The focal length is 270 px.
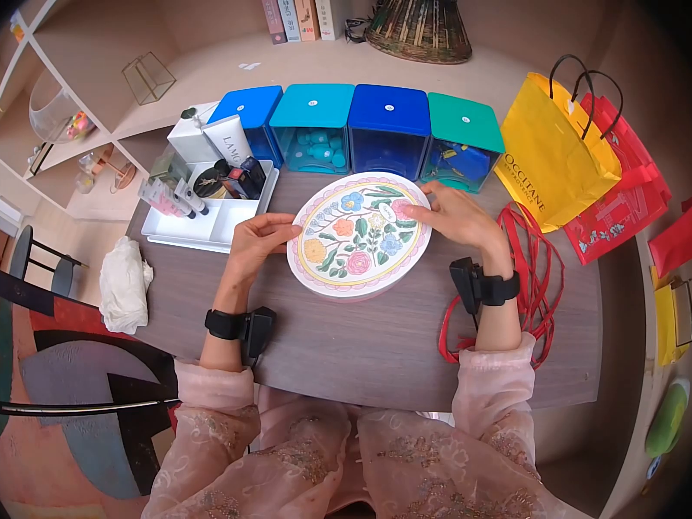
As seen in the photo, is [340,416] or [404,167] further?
[404,167]

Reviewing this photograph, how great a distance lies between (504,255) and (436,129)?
210 mm

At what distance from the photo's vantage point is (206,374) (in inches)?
11.29

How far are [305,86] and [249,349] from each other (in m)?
0.440

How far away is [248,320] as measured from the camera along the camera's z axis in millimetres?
333

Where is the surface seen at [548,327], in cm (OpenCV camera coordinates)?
(34.0, 10.7, 33.9)

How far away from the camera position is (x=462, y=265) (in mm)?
309

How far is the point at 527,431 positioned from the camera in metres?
0.189

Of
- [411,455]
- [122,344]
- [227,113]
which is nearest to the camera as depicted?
[411,455]

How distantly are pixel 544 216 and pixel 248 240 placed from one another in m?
0.494

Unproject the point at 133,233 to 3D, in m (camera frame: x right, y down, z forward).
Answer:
(-0.468, -0.064, 0.452)

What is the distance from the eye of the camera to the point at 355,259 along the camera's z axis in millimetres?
335

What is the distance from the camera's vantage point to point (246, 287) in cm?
33.3

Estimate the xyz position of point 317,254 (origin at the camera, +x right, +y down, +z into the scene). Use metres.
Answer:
(-0.037, -0.006, 0.339)

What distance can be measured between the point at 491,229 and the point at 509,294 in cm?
7.4

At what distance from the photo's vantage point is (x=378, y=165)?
0.449 m

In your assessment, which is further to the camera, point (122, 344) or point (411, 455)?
point (122, 344)

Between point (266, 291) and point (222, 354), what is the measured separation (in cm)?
12.4

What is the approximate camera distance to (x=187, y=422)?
246 mm

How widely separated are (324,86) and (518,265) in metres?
0.446

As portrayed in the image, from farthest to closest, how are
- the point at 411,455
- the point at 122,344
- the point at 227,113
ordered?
the point at 122,344, the point at 227,113, the point at 411,455

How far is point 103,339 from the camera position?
0.581 m

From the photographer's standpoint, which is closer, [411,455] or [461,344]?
[411,455]
